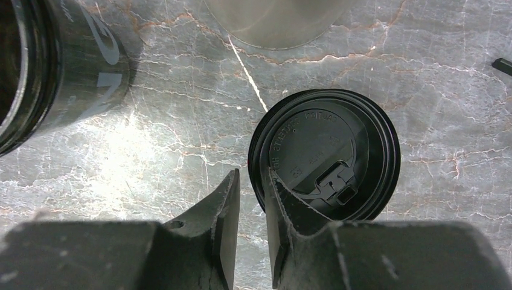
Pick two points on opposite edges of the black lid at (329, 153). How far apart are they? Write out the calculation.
Physical size ≈ 9.3 cm
Opposite edges: (251, 143), (399, 162)
Size in the image = √((399 - 251)² + (162 - 143)²) = 149 px
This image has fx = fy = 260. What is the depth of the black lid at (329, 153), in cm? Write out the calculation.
Depth = focal length × physical size / size in the image = 260 × 9.3 / 149 = 16.2 cm
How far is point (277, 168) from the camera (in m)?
0.165
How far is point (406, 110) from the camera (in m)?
0.192
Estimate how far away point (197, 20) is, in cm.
17.6
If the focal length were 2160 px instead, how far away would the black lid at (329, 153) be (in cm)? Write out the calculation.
Depth = focal length × physical size / size in the image = 2160 × 9.3 / 149 = 134.8 cm
